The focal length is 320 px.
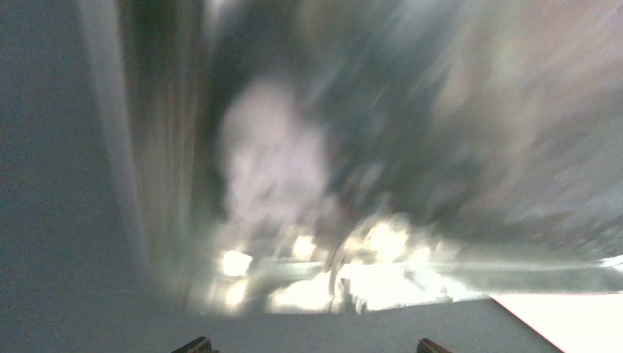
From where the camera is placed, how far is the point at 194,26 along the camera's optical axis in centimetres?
20.4

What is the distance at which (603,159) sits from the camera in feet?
0.674

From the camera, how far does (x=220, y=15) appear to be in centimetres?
20.0

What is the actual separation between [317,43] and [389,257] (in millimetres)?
147

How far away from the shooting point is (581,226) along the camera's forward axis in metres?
0.208

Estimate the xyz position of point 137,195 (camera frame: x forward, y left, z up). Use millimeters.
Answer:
(211, 118, -11)

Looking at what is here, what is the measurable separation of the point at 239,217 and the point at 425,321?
0.140 metres

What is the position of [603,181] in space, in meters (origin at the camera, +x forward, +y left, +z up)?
(0.206, -0.189, -0.002)

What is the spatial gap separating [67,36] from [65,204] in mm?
112

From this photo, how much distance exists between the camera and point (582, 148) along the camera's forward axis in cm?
20.6

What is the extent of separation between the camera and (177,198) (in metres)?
0.210

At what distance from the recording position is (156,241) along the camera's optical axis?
211mm

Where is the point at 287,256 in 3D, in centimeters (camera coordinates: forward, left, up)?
(21.0, 1.7, -5.1)

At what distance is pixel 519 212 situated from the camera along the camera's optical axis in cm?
20.9

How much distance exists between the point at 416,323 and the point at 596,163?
15.7 cm

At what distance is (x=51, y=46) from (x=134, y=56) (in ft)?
0.194

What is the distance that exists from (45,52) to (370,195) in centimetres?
23.6

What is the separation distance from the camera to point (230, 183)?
210 millimetres
